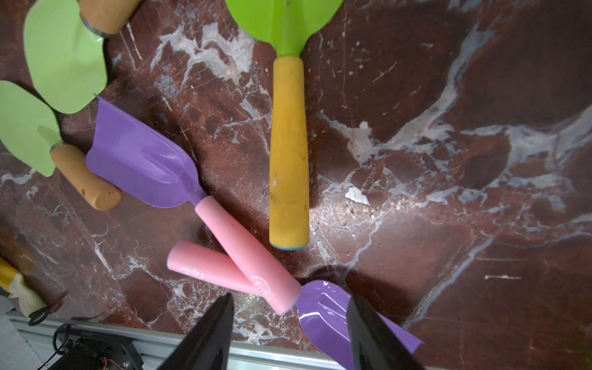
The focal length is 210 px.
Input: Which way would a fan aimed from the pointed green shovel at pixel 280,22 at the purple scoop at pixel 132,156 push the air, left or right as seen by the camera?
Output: left
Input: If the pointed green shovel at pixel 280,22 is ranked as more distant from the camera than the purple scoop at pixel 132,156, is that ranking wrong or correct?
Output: wrong
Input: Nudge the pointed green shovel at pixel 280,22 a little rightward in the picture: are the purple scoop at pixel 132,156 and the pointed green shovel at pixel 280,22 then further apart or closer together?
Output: further apart
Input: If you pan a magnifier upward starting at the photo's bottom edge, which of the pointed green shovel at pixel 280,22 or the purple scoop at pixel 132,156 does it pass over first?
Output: the purple scoop
